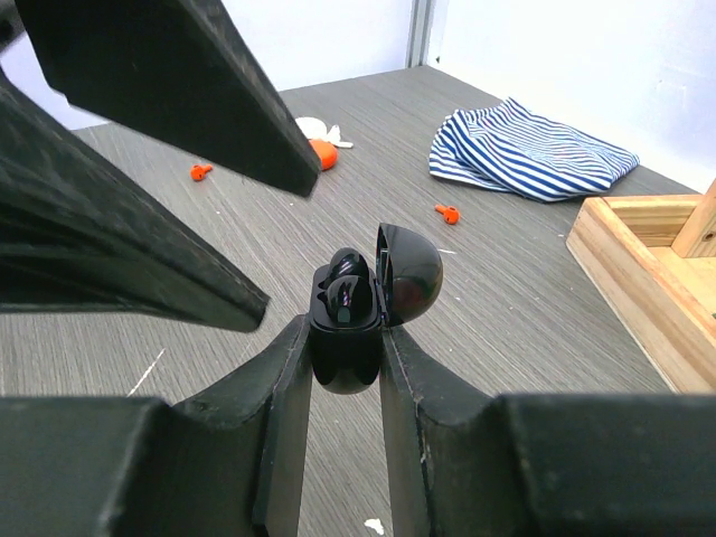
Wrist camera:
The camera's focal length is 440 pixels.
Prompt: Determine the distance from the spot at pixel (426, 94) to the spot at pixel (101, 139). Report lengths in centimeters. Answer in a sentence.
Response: The spot at pixel (101, 139) lies at a distance from the spot at pixel (426, 94) of about 46.4 centimeters.

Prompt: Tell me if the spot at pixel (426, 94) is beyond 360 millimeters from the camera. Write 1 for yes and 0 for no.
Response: 1

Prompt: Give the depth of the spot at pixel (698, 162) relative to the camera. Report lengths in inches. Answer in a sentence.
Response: The distance from the camera to the spot at pixel (698, 162) is 20.2 inches.

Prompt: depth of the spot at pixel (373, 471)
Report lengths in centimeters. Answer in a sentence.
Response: The spot at pixel (373, 471) appears at a camera distance of 24.9 centimeters.

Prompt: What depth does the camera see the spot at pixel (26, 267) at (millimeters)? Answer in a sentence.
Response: From the viewpoint of this photo, the spot at pixel (26, 267) is 72 millimeters away.

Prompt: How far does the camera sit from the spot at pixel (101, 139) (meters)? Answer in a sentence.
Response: From the viewpoint of this photo, the spot at pixel (101, 139) is 0.541 meters away.

